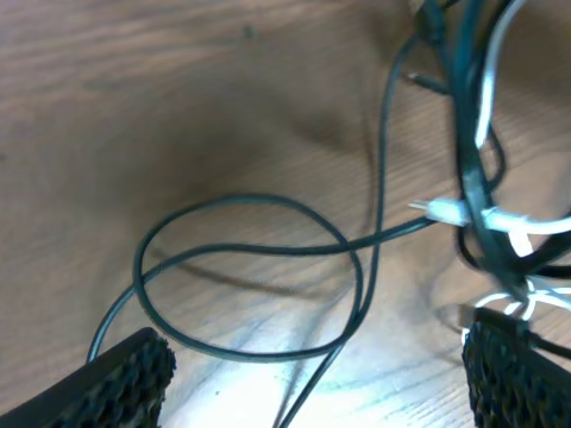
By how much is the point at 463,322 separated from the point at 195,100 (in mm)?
242

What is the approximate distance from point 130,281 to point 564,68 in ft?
1.207

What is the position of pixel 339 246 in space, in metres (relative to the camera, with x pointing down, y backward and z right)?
(0.022, -0.262, 0.037)

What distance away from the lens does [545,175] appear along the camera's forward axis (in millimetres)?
282

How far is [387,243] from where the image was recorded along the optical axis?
26.5 centimetres

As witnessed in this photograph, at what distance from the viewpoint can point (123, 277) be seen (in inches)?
9.82

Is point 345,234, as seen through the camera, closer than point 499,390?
No

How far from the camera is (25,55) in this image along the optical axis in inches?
10.49

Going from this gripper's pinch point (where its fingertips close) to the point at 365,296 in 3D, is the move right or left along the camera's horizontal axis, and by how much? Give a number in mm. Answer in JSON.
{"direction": "right", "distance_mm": 48}

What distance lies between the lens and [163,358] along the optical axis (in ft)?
0.335

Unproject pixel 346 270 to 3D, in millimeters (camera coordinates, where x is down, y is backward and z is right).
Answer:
(38, -260, 42)

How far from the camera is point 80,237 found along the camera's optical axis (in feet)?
0.824

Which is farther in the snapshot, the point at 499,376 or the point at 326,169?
the point at 326,169

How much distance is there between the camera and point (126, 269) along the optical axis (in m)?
0.250

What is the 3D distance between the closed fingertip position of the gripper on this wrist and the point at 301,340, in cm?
16.3

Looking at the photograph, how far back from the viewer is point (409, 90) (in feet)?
0.932

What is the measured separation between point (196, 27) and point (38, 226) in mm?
169

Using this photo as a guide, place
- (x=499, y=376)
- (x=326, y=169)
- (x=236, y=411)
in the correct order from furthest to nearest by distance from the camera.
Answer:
(x=326, y=169) → (x=236, y=411) → (x=499, y=376)

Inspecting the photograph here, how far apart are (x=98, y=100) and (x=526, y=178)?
313 millimetres

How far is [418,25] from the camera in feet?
0.938

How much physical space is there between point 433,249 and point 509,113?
0.417ft

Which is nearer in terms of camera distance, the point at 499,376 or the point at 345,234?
the point at 499,376

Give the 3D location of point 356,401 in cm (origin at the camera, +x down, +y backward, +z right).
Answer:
(12.2, -24.7, 4.6)

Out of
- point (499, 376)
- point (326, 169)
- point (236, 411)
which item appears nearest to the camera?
point (499, 376)

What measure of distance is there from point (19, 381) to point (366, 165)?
25.4 cm

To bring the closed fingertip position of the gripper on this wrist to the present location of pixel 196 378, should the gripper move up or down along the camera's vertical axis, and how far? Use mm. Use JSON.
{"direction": "down", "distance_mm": 68}

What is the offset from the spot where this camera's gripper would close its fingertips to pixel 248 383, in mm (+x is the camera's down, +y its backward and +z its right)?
(73, -150, -29)
